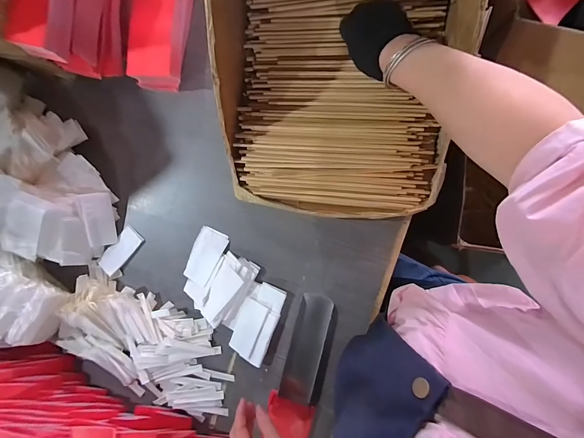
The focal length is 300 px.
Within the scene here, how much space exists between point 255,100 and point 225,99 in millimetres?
73

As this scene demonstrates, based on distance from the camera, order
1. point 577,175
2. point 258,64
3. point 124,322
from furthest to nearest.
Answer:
point 124,322 > point 258,64 > point 577,175

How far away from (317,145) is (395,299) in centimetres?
24.3

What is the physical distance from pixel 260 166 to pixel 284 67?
0.162m

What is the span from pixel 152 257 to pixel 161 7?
419 millimetres

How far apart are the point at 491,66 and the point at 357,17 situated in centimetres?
18.3

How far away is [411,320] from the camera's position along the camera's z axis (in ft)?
1.038

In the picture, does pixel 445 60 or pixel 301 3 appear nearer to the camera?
pixel 445 60

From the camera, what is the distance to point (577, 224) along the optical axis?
195 mm

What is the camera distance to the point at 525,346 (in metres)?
0.225

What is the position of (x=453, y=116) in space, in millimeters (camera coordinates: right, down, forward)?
(167, -106, 305)

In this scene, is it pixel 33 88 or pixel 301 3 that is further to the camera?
pixel 33 88

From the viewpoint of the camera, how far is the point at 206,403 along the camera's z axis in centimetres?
52.9

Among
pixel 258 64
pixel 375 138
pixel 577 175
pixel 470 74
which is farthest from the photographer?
pixel 258 64

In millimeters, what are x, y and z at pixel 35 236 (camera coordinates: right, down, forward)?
(-431, 29, 500)

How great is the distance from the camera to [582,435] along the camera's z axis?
15.9 cm

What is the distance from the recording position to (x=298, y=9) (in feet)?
1.475

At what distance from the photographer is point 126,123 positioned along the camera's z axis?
1.859ft

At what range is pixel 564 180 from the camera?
0.212 m

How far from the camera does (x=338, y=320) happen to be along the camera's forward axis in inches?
19.20

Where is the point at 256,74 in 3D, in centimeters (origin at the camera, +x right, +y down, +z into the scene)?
(-5.5, -22.8, 47.1)

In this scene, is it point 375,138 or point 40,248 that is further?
point 40,248

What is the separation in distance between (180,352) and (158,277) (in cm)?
13.9
